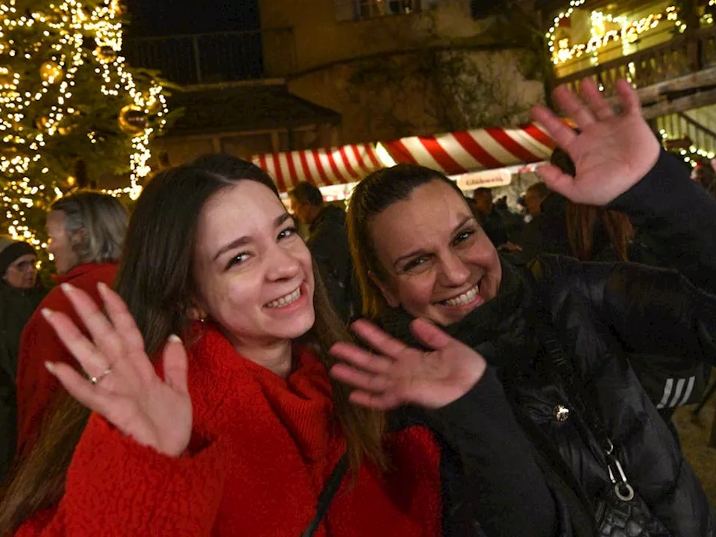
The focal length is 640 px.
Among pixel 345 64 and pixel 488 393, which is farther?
pixel 345 64

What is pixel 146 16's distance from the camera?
1931cm

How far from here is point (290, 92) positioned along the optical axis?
1862 centimetres

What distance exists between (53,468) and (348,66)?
17.0 m

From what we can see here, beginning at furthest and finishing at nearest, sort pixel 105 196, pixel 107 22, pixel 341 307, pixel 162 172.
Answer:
pixel 107 22 → pixel 341 307 → pixel 105 196 → pixel 162 172

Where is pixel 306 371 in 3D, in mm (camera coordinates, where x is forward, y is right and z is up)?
(1804, -147, -290)

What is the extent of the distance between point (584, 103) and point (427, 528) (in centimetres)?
111

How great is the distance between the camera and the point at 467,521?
1518 mm

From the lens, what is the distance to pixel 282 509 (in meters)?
1.41

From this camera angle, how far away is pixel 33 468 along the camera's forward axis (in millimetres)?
1492

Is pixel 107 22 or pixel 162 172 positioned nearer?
pixel 162 172

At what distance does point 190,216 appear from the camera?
1.60 meters

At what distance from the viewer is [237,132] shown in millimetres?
15657

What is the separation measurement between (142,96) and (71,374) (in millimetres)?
6641

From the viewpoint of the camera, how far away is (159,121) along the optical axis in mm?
7380

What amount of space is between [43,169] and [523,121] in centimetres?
1299

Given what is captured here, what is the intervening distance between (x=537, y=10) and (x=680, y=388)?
696 inches

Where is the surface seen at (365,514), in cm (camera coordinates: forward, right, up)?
(155, 2, -60)

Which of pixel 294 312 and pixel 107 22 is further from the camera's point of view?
pixel 107 22

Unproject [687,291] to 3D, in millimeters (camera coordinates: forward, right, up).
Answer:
(1597, 802, -55)

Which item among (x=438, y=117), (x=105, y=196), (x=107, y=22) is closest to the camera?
(x=105, y=196)

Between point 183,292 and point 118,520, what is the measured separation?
61cm

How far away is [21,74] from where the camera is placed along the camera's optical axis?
227 inches
